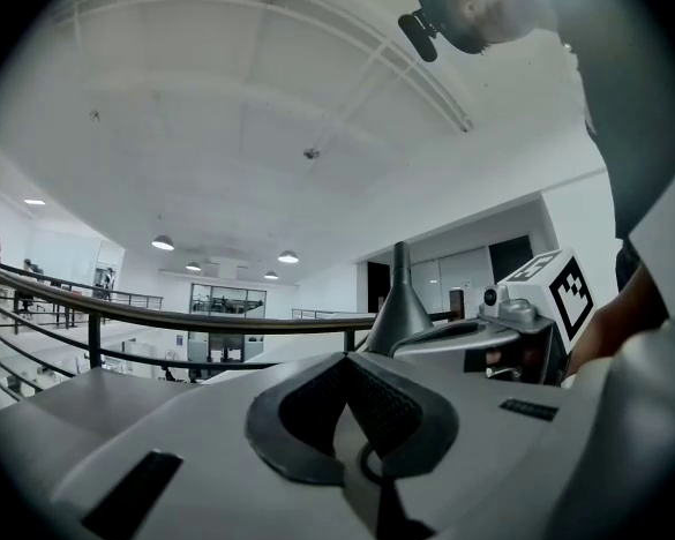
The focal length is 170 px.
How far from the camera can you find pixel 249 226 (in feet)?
15.914

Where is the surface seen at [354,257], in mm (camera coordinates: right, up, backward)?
(377, 266, -3792)

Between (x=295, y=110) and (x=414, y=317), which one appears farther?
(x=295, y=110)

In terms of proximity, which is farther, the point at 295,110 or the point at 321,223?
the point at 321,223

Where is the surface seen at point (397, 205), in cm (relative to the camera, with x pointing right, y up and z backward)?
(104.4, 112.8, -284.3)

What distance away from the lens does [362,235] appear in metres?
3.598

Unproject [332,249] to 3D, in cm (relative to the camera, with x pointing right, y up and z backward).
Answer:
(-12.6, 53.6, -459.5)

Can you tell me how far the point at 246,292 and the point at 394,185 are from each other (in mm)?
6283

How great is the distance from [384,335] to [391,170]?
3435 mm

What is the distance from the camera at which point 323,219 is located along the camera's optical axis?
4805 mm

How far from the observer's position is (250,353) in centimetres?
697.2

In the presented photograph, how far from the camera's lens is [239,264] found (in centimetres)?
591.4

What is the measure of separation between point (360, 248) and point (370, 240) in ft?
1.143

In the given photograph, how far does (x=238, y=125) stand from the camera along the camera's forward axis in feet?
6.544

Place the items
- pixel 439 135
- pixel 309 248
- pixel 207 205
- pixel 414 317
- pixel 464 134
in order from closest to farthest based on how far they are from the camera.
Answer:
pixel 414 317 → pixel 464 134 → pixel 439 135 → pixel 207 205 → pixel 309 248

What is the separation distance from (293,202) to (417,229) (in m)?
2.942

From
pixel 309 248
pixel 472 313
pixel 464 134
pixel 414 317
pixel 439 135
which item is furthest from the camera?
pixel 309 248

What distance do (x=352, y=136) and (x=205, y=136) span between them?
2402 mm

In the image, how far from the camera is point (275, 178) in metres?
3.245

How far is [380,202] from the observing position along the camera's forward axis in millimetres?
3213

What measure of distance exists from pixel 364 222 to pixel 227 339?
7250mm

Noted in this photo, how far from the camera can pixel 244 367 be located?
74.4 centimetres

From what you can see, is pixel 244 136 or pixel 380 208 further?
pixel 380 208
